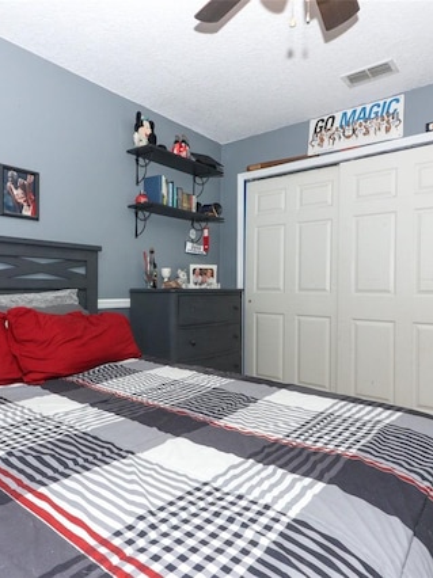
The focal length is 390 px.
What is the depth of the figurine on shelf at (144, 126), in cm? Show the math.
Opposite edges: (139, 110), (139, 146)
True span: about 25.8 cm
Span in pixels = 146 - 110 = 36 px
Depth = focal length * true span / span in pixels = 390 * 25.8 / 36 = 279.5 cm
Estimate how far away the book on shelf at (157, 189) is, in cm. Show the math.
Opposite edges: (156, 174), (156, 203)
True span: about 21.8 cm
Span in pixels = 203 - 174 = 29 px
Depth = focal length * true span / span in pixels = 390 * 21.8 / 29 = 293.2 cm
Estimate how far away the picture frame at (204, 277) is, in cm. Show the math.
Opposite edges: (189, 276), (217, 276)
True span: about 25.8 cm
Span in pixels = 217 - 189 = 28 px
Depth = focal length * true span / span in pixels = 390 * 25.8 / 28 = 359.4 cm
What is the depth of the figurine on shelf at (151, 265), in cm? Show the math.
Opposite edges: (151, 247), (153, 288)
True span: about 32.3 cm
Span in pixels = sqrt((153 - 151)^2 + (288 - 247)^2) = 41 px
Depth = focal length * true span / span in pixels = 390 * 32.3 / 41 = 307.2 cm
